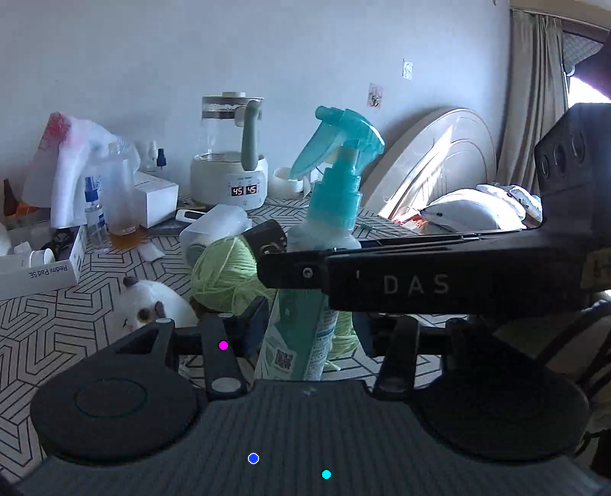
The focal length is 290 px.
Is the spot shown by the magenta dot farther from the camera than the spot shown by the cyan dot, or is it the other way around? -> The spot shown by the magenta dot
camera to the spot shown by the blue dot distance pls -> 4.3 centimeters
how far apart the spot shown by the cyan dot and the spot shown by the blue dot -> 1.4 centimeters
